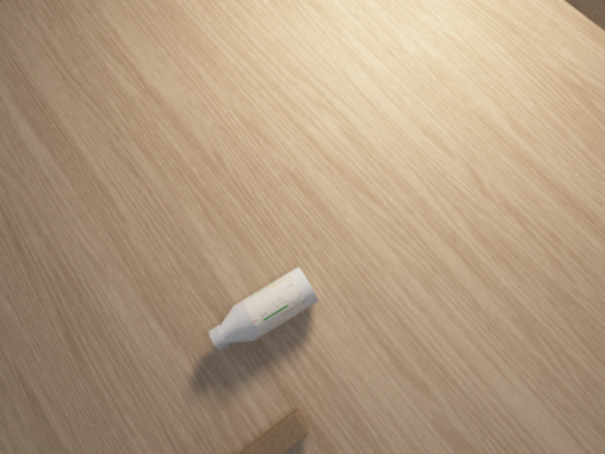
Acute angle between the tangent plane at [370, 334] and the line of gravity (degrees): 90
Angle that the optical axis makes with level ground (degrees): 73
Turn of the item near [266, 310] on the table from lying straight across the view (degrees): 31
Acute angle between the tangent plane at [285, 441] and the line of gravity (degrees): 90
